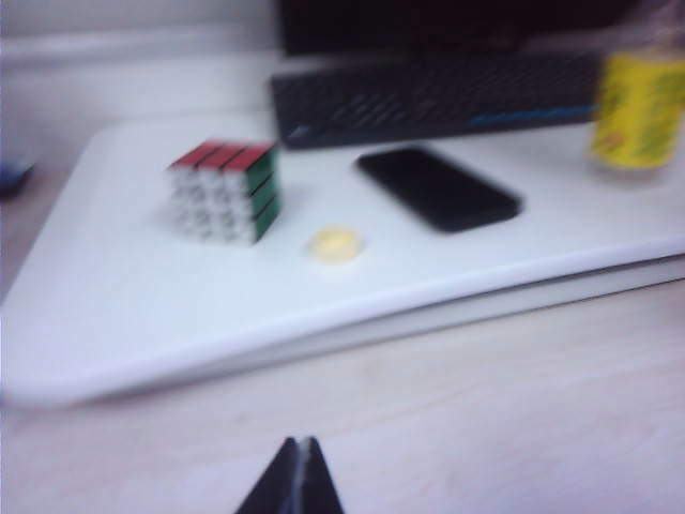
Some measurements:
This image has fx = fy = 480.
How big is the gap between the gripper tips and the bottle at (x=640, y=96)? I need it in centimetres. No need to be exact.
40 centimetres
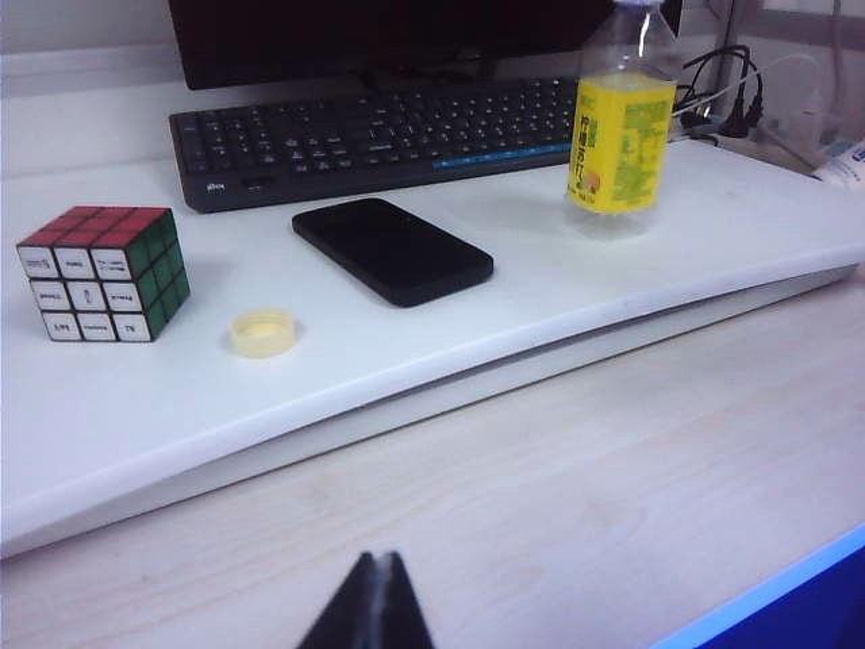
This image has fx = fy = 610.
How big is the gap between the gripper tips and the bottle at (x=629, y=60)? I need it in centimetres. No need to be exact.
39 centimetres
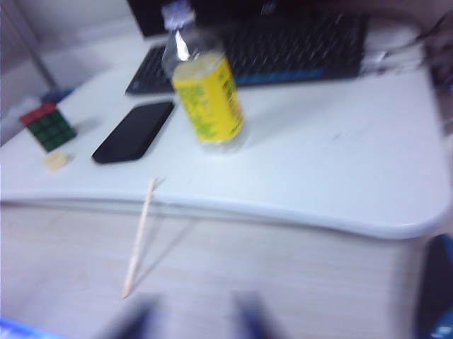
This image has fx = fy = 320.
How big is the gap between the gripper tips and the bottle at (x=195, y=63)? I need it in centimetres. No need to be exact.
27 centimetres
